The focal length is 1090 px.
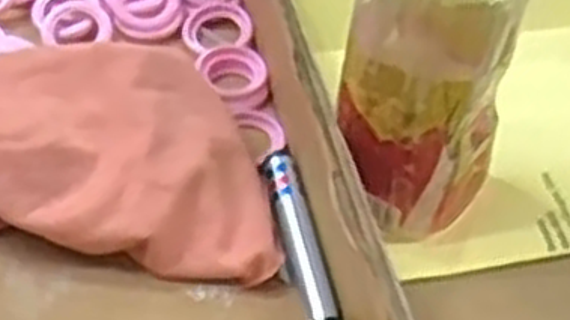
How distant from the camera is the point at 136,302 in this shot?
47.3cm

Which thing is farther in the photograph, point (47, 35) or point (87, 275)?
point (47, 35)

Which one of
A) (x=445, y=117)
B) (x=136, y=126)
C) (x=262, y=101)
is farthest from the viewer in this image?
(x=262, y=101)

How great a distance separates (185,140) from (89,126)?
48 mm

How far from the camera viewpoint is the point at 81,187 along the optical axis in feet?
1.564

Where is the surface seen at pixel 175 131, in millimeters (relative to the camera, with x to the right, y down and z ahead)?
(-50, -13, 497)

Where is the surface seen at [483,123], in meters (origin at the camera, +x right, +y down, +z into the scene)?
(0.086, -0.016, 0.484)

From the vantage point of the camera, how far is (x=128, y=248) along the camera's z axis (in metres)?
0.474

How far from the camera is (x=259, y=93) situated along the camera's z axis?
1.831 ft

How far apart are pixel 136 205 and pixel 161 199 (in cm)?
1.2

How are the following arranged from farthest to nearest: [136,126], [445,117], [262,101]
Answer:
[262,101], [136,126], [445,117]

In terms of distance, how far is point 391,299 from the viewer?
16.78 inches

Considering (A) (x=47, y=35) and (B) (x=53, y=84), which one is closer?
(B) (x=53, y=84)

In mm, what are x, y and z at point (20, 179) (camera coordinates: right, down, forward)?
(-116, 8, 471)

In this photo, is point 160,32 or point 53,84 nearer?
point 53,84

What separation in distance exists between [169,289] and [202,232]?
0.029 meters

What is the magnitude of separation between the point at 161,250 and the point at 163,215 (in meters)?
0.015

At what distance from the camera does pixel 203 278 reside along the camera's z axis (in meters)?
0.477

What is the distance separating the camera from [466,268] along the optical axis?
0.502 meters

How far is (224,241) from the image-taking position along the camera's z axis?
1.579ft

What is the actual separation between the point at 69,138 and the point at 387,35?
0.158 metres

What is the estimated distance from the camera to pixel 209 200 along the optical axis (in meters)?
0.486
